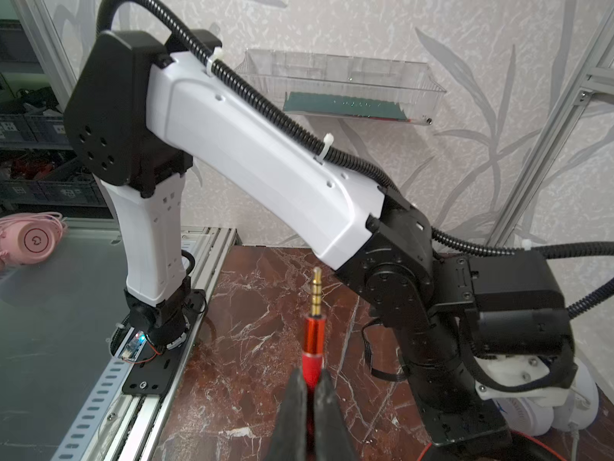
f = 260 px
From where this photo was taken, how far away is the pink headset at (7, 239)?
553 mm
Is it the case that the point at (318, 189) is closer to the camera than the red plug at (314, 319)? Reply YES or NO.
NO
So how far away from us is the point at (224, 234) in this picture?
721 mm
